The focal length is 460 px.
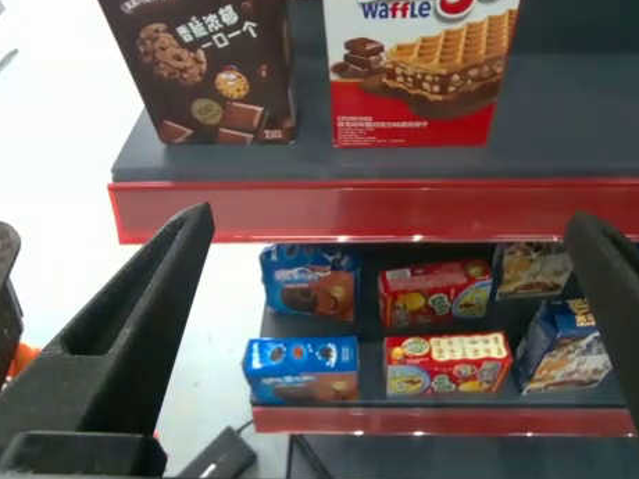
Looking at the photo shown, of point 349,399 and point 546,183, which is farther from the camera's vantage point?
point 349,399

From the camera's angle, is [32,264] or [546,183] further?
[32,264]

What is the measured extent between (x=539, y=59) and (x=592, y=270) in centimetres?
29.7

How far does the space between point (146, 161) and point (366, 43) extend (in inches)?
5.99

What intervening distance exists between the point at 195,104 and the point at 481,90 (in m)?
0.161

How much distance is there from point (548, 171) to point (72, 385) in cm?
26.5

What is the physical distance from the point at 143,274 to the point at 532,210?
0.233 metres

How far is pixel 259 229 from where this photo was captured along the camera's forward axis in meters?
0.284

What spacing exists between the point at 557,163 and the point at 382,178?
10.6 cm

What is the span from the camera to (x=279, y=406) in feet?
1.872

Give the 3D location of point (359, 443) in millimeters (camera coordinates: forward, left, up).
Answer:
(865, -79, -392)

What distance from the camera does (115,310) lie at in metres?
0.092

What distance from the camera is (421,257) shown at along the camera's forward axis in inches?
23.76

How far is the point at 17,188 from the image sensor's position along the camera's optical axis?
5.041 feet

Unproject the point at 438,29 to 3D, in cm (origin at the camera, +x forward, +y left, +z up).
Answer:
(21.6, -5.7, 10.0)

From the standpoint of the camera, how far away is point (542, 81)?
1.058ft

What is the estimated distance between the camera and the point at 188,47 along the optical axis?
24.3 cm

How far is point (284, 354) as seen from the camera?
54.6cm

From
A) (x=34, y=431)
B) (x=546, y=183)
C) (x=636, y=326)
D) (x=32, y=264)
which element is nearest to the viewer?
(x=34, y=431)

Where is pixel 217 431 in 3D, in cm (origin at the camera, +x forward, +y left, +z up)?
(101.4, 22.0, -42.2)

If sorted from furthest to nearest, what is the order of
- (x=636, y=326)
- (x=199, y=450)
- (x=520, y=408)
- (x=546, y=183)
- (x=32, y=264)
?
1. (x=32, y=264)
2. (x=199, y=450)
3. (x=520, y=408)
4. (x=546, y=183)
5. (x=636, y=326)

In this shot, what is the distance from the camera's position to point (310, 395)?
0.556 metres

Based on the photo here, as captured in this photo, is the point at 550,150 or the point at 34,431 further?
the point at 550,150
